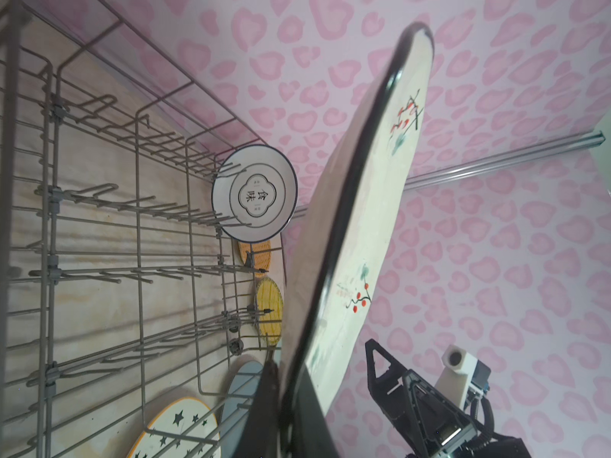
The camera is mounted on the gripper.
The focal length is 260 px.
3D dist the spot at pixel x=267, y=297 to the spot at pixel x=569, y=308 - 0.784 m
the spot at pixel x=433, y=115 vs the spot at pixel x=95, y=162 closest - The spot at pixel x=95, y=162
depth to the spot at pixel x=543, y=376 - 0.691 m
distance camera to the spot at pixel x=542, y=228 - 0.773 m
